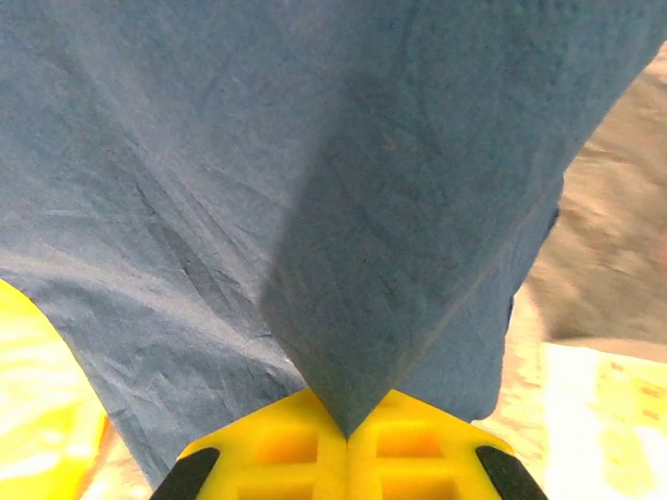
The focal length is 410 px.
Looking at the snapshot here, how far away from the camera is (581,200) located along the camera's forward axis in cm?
48.4

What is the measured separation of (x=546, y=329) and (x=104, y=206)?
0.46m

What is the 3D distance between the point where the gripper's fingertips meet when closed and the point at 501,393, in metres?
0.40

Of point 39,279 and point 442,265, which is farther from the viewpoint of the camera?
point 39,279

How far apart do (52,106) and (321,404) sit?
112 millimetres

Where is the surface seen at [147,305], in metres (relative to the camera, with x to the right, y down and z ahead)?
(-0.058, 0.017, 0.124)

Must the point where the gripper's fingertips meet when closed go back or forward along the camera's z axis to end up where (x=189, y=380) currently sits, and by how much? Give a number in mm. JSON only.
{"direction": "forward", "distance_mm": 32}

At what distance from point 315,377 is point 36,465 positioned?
298 mm

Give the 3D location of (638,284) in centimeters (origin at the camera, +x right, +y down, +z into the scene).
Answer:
(37.2, 4.3, 50.2)

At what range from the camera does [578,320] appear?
469 mm

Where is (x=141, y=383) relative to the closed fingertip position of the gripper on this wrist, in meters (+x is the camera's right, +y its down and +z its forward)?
(-0.062, 0.006, 0.031)

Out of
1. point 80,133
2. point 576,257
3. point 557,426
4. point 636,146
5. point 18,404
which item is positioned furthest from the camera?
point 636,146

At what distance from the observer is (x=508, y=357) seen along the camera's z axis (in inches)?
17.17

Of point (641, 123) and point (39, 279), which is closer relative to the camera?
point (39, 279)

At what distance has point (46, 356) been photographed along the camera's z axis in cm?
26.5

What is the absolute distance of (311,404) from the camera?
0.257 feet

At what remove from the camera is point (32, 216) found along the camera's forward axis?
12.1 cm

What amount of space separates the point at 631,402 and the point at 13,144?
17.66 inches

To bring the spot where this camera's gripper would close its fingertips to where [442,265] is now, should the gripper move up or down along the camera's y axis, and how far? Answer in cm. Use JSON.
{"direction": "up", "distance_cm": 3.3}

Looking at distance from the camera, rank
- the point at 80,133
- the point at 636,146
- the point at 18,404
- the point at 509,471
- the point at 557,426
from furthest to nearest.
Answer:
the point at 636,146
the point at 557,426
the point at 18,404
the point at 80,133
the point at 509,471

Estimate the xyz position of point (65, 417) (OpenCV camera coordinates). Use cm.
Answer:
(-18.1, 11.0, 26.7)

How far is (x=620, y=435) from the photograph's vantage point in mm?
357

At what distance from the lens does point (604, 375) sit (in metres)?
0.38

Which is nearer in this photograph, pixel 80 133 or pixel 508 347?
pixel 80 133

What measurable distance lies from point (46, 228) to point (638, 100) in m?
0.66

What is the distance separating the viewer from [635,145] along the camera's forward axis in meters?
0.52

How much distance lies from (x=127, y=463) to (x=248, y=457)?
33.0 centimetres
